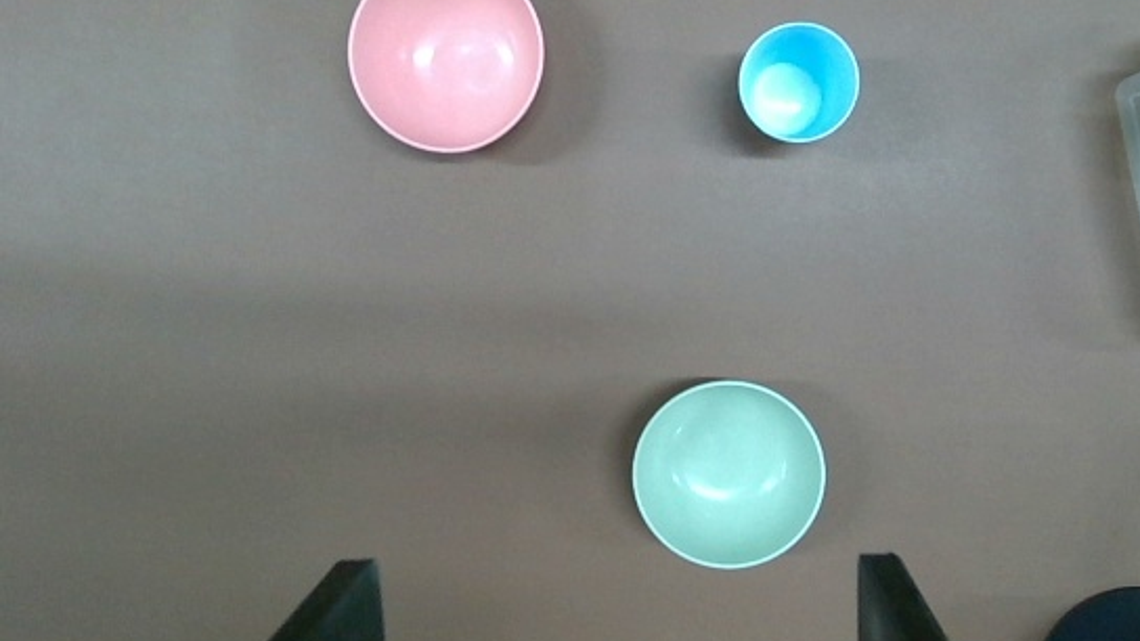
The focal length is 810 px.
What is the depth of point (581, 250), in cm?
60.9
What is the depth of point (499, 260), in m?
0.611
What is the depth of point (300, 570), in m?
0.633
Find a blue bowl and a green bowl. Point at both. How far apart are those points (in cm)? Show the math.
Blue bowl: at (799, 74), depth ≈ 58.3 cm
Green bowl: at (728, 457), depth ≈ 61.2 cm
Difference in the image plane ≈ 28.7 cm
Depth difference = 61.2 − 58.3 = 2.9 cm
Straight-line distance = √(difference in the image plane² + depth difference²) = √(28.7² + 2.9²) = 28.8 cm
